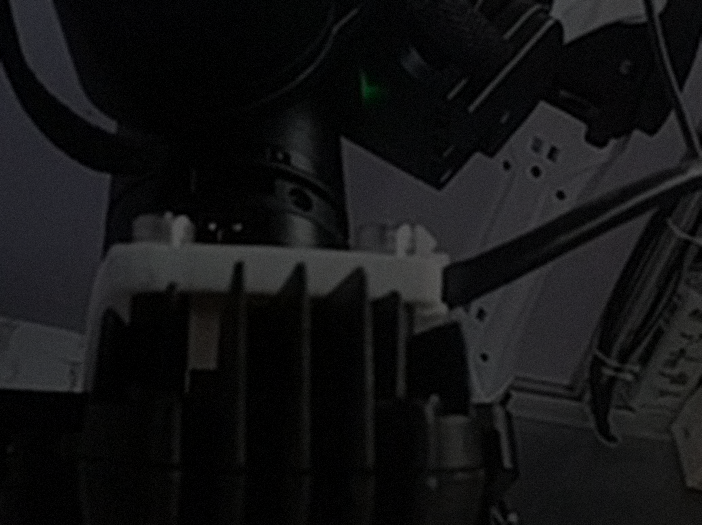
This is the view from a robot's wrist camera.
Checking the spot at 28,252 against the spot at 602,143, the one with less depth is the spot at 602,143.
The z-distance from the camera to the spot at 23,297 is 0.763 m.
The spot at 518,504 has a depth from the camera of 0.727 m.
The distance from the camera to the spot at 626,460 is 0.823 m.
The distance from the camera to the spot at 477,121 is 0.231 m.
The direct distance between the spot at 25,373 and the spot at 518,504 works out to 0.405 m.
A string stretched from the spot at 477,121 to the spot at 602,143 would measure 0.258 m.
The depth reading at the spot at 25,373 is 0.669 m.
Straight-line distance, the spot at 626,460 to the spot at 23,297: 0.568 m.
